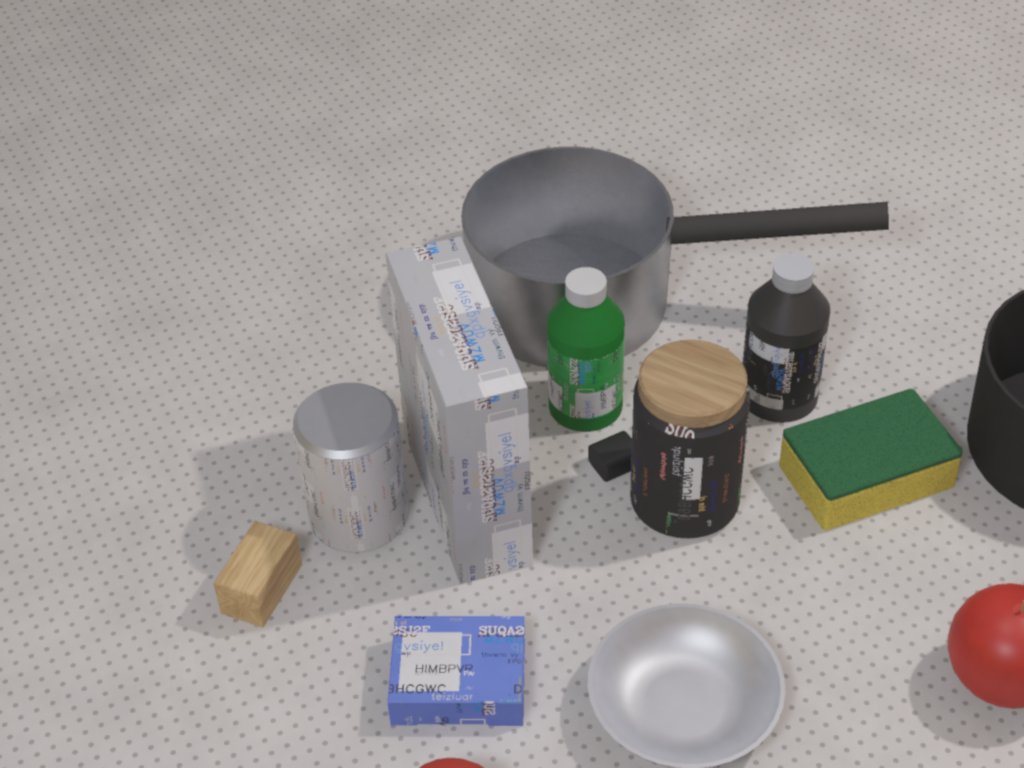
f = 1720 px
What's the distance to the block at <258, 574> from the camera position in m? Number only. 1.2
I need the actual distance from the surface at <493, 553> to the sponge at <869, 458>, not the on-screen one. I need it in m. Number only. 0.3
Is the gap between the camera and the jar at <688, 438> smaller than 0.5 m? No
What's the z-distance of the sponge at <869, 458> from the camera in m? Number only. 1.3
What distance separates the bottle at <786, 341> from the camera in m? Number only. 1.3
